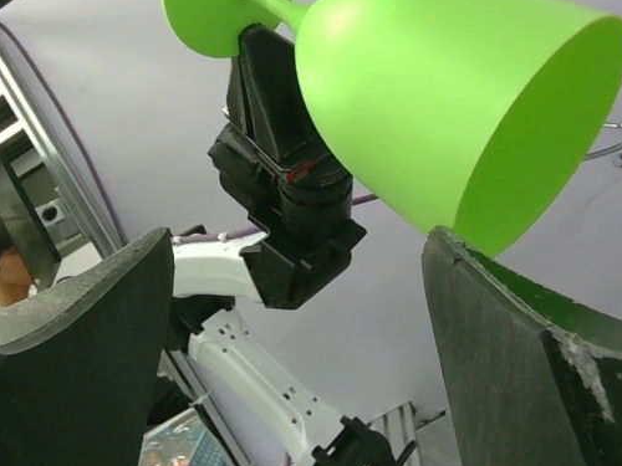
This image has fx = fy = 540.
What is the current distance between the fingertips and the green goblet @ (462, 68)? Answer in a sentence.
I'd put it at 62 millimetres.
